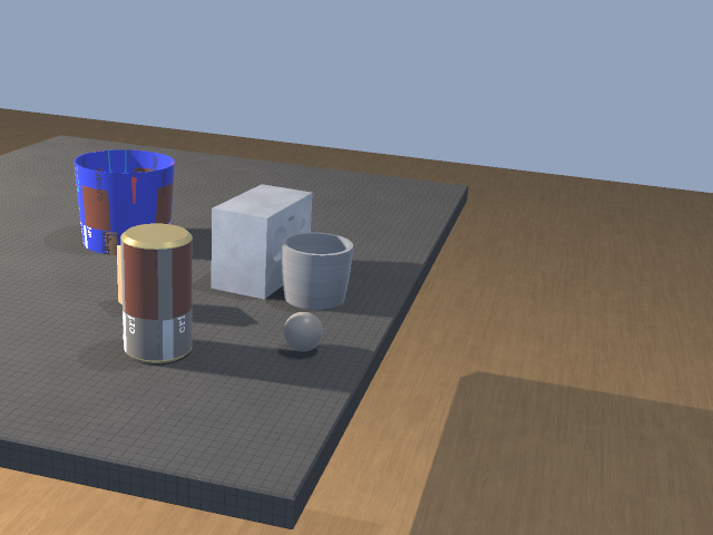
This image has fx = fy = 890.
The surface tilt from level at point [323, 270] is 87°.
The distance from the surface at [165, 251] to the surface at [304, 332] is 15.9 cm.
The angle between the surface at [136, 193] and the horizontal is 87°.
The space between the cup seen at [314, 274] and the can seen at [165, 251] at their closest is 14.4 cm.
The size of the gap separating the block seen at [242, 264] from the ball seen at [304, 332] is 11.7 cm.
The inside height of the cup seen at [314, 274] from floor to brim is 6.2 cm.
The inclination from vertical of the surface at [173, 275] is 0°.
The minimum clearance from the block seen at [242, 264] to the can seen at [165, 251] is 13.7 cm.
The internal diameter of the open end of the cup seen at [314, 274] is 7.2 cm.
